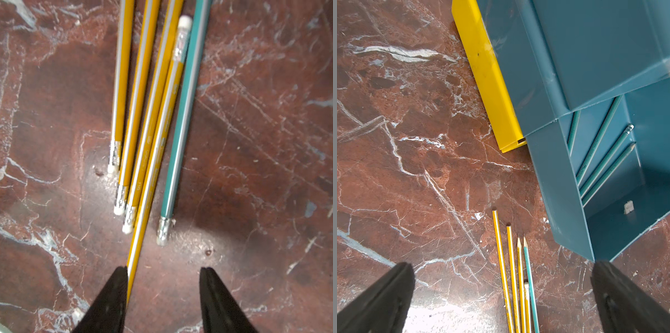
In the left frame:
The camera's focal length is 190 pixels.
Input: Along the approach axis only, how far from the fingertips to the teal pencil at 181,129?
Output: 4.1 centimetres
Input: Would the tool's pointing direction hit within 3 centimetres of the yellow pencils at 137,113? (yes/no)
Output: no
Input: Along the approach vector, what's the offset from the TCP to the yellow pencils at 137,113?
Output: 4.8 centimetres
